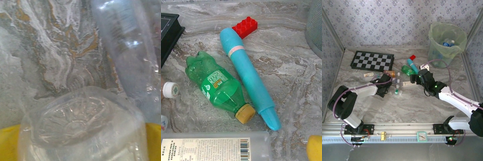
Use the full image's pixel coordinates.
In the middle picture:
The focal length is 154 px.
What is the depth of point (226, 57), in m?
0.349
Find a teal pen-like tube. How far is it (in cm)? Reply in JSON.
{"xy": [249, 86], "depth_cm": 27.4}
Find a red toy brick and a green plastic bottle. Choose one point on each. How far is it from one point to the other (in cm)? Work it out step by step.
Red toy brick: at (244, 27), depth ≈ 36.0 cm
Green plastic bottle: at (219, 88), depth ≈ 24.4 cm
Gap across the image ≈ 15.1 cm
Depth gap = 36.0 − 24.4 = 11.6 cm
Straight-line distance = √(gap across the image² + depth gap²) = √(15.1² + 11.6²) = 19.0 cm
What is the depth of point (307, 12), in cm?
38.9
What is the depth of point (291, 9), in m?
0.402
